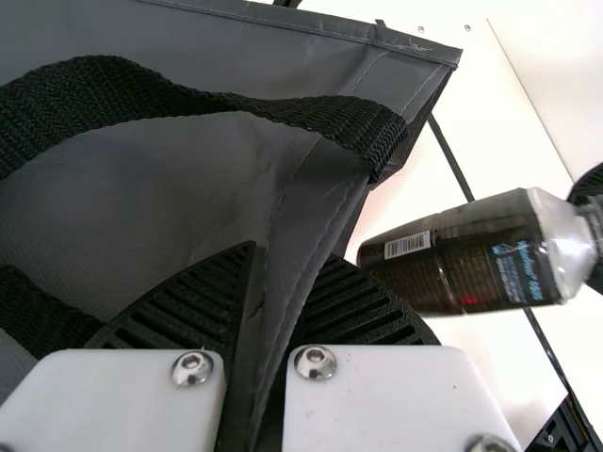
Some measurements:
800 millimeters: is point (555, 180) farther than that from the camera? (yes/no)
no
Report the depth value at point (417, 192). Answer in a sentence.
From the lens, point (417, 192) is about 479 millimeters away.
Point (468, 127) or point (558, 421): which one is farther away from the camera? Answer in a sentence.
Given point (468, 127) and point (558, 421), the farther one from the lens is point (468, 127).
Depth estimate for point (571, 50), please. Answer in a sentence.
The range from the camera to point (571, 50) is 624 millimeters.
